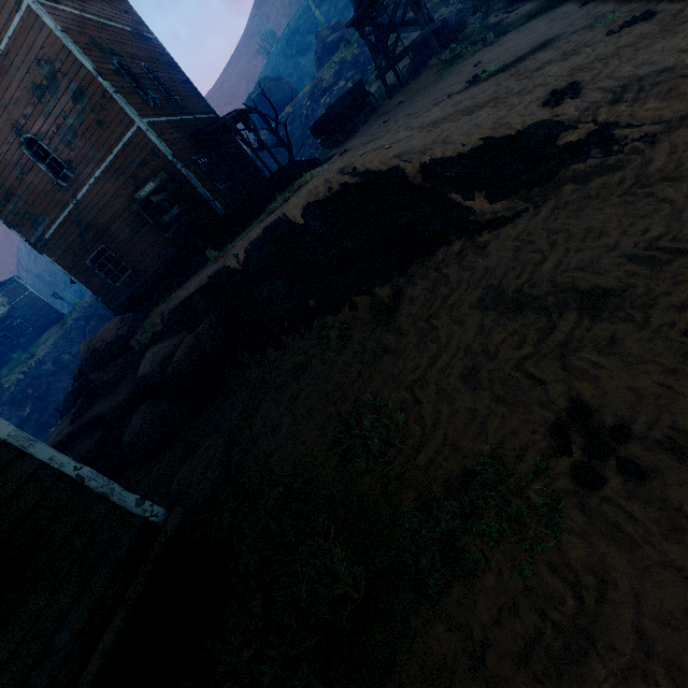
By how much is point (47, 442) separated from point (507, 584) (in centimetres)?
1443

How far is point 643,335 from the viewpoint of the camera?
3150 mm

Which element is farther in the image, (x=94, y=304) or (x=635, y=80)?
(x=94, y=304)

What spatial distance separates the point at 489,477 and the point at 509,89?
906 centimetres

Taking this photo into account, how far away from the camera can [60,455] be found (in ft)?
11.9

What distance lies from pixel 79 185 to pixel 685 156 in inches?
710

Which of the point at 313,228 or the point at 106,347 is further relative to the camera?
the point at 106,347

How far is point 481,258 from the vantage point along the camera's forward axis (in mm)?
5855

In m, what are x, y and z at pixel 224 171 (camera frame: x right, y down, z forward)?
(-5.60, -8.06, 16.08)

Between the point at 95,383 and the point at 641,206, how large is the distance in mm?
14707

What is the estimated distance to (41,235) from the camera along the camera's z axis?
49.2ft

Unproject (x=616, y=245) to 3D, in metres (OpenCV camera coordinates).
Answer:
(3.29, -1.19, 4.15)

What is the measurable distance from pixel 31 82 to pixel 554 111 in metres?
16.3

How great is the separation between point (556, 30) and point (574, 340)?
1154 cm

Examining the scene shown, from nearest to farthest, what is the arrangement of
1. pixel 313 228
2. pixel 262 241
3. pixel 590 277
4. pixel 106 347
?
pixel 590 277 < pixel 313 228 < pixel 262 241 < pixel 106 347

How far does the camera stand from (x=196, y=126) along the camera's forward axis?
16.0m

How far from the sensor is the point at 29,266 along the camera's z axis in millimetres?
75062

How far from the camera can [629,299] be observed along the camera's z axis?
11.5ft

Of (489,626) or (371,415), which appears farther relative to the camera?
(371,415)

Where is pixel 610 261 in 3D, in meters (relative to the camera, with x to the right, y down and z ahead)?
(3.10, -0.96, 4.01)

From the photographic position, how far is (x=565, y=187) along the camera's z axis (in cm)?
554

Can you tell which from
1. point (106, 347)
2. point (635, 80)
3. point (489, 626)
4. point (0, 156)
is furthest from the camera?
point (0, 156)

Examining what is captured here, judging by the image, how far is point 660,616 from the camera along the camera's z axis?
1957mm
